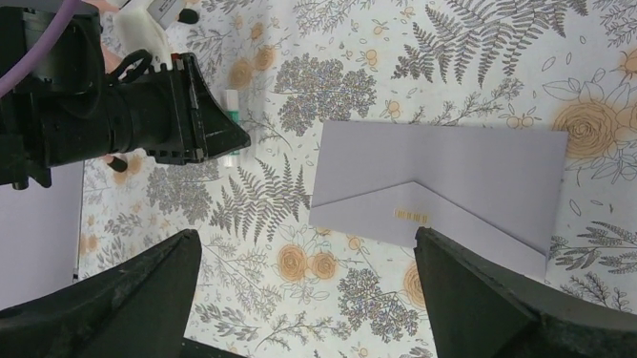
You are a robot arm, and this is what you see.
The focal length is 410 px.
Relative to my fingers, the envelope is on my right.
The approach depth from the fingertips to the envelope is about 14.2 centimeters.
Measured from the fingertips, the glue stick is 40.3 centimeters away.
